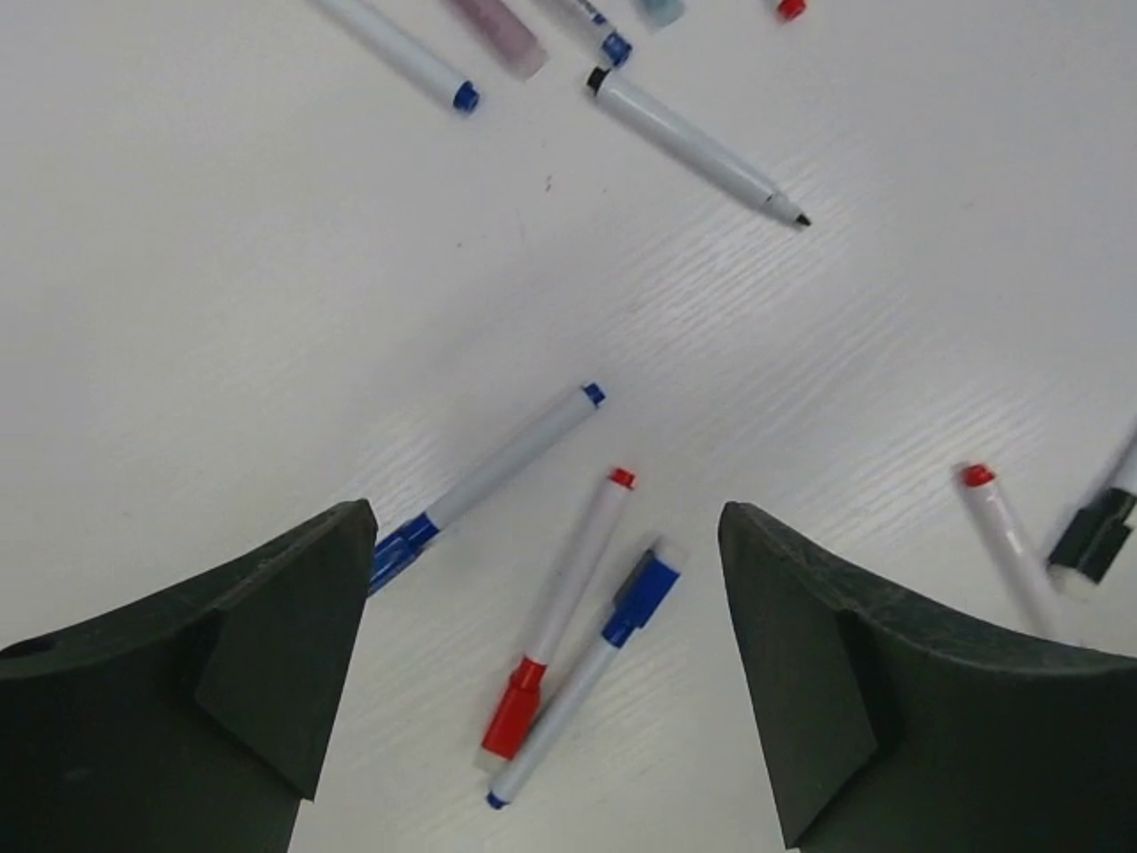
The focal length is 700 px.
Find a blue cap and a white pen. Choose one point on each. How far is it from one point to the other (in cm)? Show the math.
Blue cap: at (652, 578), depth ≈ 22.9 cm
White pen: at (622, 98), depth ≈ 22.7 cm
Gap in the image plane ≈ 15.8 cm
Depth gap = 22.9 - 22.7 = 0.2 cm
Total distance = √(gap in the image plane² + depth gap²) = √(15.8² + 0.2²) = 15.8 cm
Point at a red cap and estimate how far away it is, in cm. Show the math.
Pixel: (519, 706)
Edges: (497, 753), (537, 664)
Span in the image = √((537 - 497)² + (753 - 664)²) = 98 px
True span ≈ 3.3 cm
Distance = focal length · true span / span in the image = 700 · 3.3 / 98 = 23.6 cm
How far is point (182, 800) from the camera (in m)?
0.076
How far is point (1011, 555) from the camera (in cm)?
23.9
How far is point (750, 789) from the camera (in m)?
0.246
